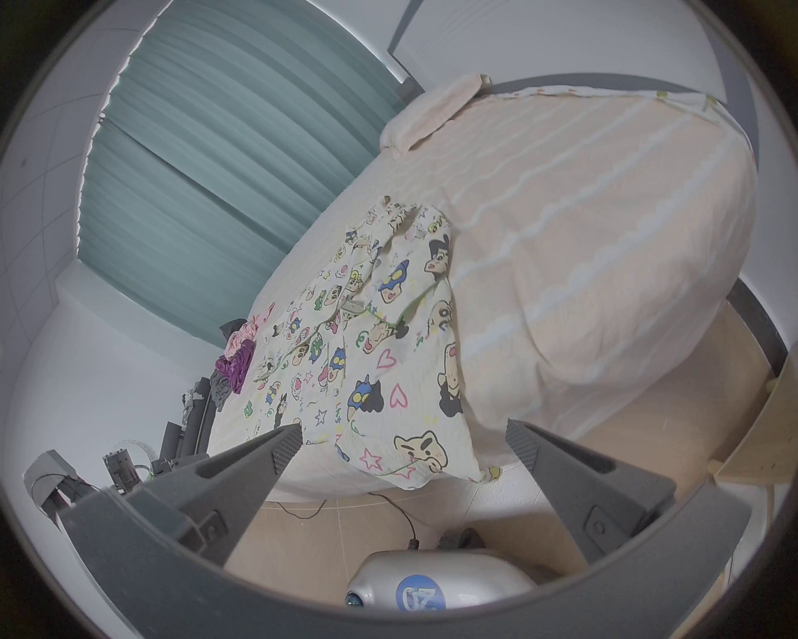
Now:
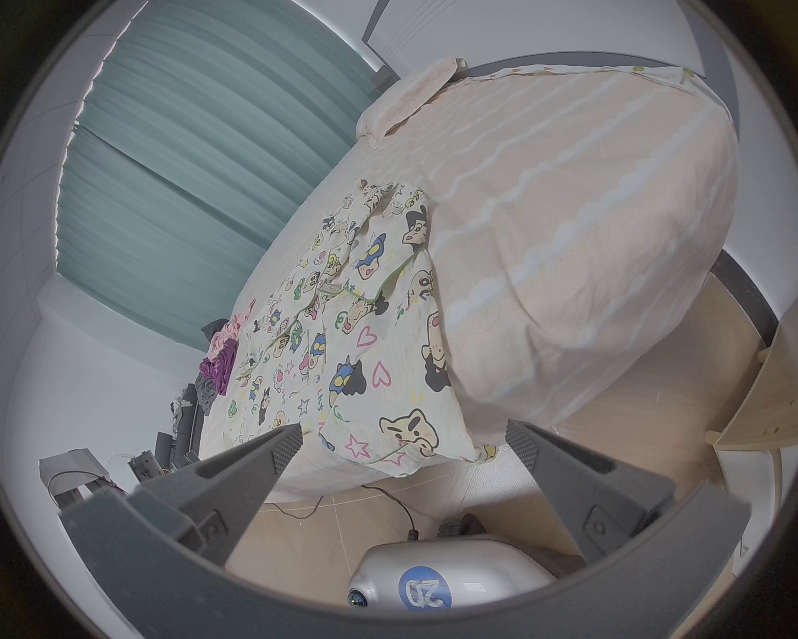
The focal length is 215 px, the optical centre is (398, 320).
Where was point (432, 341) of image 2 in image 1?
[448, 370]
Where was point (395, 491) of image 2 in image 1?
[399, 500]
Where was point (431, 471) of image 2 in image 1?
[436, 484]
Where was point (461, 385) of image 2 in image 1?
[472, 412]
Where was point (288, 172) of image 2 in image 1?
[311, 178]
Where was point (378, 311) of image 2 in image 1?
[398, 335]
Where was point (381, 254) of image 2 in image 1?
[404, 280]
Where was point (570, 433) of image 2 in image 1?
hidden
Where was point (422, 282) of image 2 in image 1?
[441, 313]
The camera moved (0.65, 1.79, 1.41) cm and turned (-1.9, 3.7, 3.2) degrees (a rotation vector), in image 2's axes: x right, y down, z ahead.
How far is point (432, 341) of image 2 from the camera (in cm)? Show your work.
In image 1: (448, 370)
Lens distortion: small
Corrected for the turn = (448, 370) rotated by (1.9, -3.7, -3.2) degrees = (436, 360)
Disparity in y = 360 − 341 = 19 px
Pixels from centre = 360 − 320 = 40 px
Depth = (focal length × move down − pixels from centre × move ahead) ÷ disparity = (215 × 1.79 − 40 × 1.41) ÷ 19 = (384.85 − 56.4) ÷ 19 = 328.45 ÷ 19 = 17.3 cm
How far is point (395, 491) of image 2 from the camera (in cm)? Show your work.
In image 1: (399, 500)
Lens distortion: too large to triangulate
Estimated depth ≈ 54.0 cm
